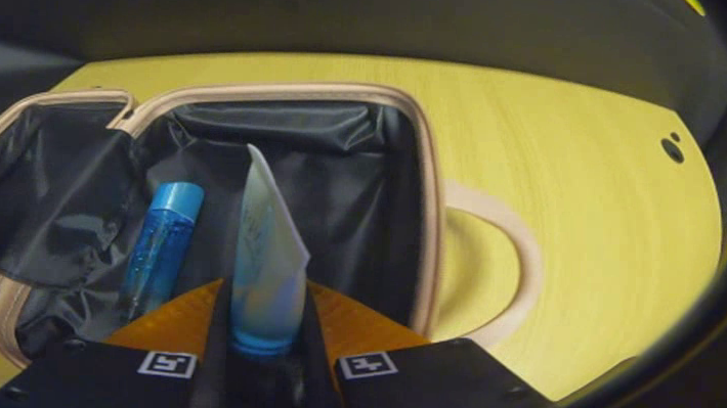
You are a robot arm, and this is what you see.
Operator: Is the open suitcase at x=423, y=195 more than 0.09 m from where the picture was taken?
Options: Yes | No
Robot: Yes
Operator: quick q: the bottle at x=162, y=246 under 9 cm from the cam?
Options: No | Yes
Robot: No
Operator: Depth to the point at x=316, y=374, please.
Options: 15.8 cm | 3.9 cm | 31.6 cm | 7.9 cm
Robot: 7.9 cm
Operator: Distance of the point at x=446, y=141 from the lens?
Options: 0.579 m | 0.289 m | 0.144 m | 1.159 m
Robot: 0.289 m
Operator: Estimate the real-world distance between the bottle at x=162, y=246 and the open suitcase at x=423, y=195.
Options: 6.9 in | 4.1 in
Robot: 6.9 in
